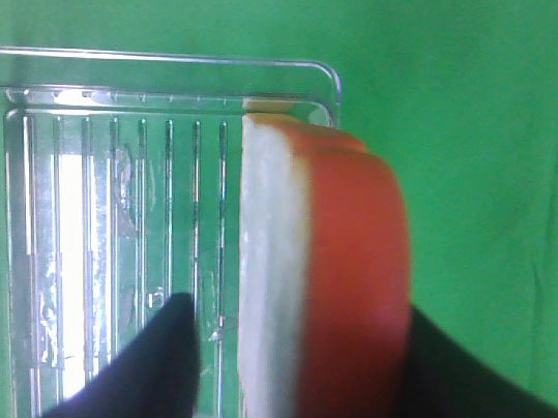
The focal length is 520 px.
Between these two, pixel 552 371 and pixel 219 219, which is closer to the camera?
pixel 219 219

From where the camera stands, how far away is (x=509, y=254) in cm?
24.1

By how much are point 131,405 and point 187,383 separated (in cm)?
3.5

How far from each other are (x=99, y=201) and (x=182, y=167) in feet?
0.122

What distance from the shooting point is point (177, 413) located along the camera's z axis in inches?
3.95

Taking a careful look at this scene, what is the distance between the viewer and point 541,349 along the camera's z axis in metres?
0.249

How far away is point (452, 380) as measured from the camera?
0.261 feet

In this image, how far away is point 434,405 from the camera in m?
0.080

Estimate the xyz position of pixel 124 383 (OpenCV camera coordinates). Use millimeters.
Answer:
(-24, 27, 82)

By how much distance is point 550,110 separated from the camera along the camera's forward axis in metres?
0.232

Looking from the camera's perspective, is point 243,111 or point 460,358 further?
point 243,111

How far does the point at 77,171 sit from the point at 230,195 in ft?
0.210

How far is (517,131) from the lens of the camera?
0.762 ft

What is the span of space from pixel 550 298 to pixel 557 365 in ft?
0.110

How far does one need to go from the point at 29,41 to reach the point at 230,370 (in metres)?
0.162

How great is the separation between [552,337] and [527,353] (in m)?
0.014

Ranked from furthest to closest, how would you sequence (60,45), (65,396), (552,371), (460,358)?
(552,371)
(65,396)
(60,45)
(460,358)

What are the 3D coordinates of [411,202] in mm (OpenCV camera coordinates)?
(59, -3, 233)

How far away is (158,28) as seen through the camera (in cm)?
21.0

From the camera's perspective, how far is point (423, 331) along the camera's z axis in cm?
9.6

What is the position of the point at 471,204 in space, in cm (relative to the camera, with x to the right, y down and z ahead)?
(8.7, -0.2, 23.5)

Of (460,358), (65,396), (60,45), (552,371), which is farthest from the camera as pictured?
(552,371)

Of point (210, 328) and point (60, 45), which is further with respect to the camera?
point (210, 328)
